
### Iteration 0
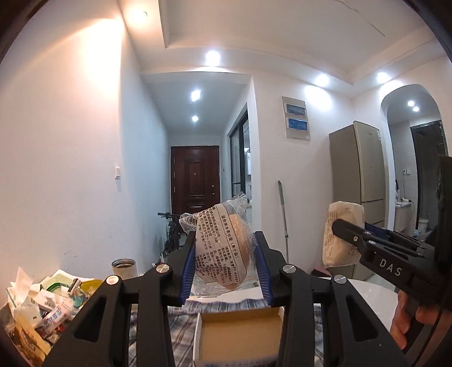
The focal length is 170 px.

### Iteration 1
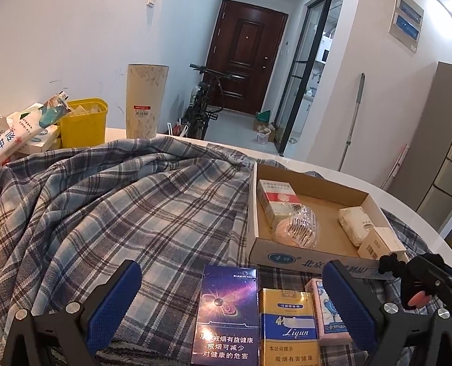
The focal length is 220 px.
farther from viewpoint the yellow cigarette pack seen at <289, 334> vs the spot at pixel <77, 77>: the spot at pixel <77, 77>
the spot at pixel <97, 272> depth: 174 mm
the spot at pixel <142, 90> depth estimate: 359 mm
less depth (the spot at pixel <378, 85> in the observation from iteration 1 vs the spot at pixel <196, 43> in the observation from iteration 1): the spot at pixel <378, 85> in the observation from iteration 1
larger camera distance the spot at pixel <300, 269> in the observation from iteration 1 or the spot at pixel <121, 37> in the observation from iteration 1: the spot at pixel <121, 37> in the observation from iteration 1
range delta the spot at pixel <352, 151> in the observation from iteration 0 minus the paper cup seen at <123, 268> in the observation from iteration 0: 1009 mm
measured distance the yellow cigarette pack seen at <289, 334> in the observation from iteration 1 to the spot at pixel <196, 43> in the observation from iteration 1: 2945 mm
